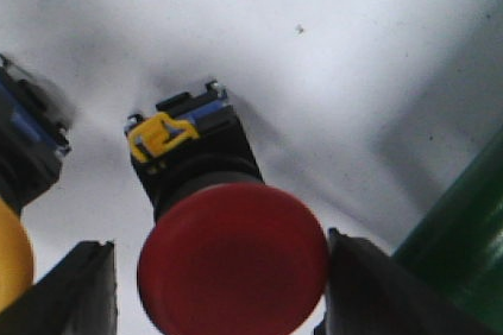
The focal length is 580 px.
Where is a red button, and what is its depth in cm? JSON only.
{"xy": [234, 260], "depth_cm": 11.5}
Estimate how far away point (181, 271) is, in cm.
11.4
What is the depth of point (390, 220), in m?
0.205
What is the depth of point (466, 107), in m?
0.194
